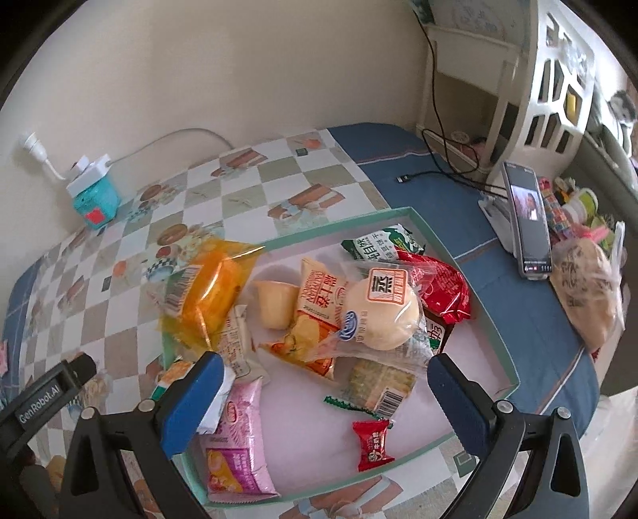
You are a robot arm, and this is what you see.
what is distance between pixel column 214, row 87 and pixel column 235, row 471
Give it in centimetres. Roughly is fine. Answer in a sentence.
Answer:
The Euclidean distance from pixel column 214, row 87 to pixel column 235, row 471 measures 53 cm.
I'd like the distance from the camera to pixel column 235, row 471. Give it in centimetres. Roughly is fine. Answer in a sentence.
Answer:
The depth of pixel column 235, row 471 is 12 cm.
What depth does the camera see pixel column 214, row 87 at (centimetres)? Roughly is fine. Answer in a sentence.
Answer:
Pixel column 214, row 87 appears at a camera distance of 31 cm.
Would you say pixel column 449, row 262 or pixel column 153, row 232 is farther from the camera? Answer in a sentence.
Answer:
Between pixel column 153, row 232 and pixel column 449, row 262, the one that lies farther from the camera is pixel column 153, row 232.
Pixel column 431, row 100 vs pixel column 146, row 276, which is nearer the lens? Answer in a sentence.
Answer:
In the depth comparison of pixel column 431, row 100 and pixel column 146, row 276, the closer one is pixel column 146, row 276.
distance pixel column 520, row 284 and pixel column 146, row 276
Give it in centimetres. Roughly is fine. Reply in plain English.
Answer:
Straight-line distance, pixel column 520, row 284 to pixel column 146, row 276: 49 cm.
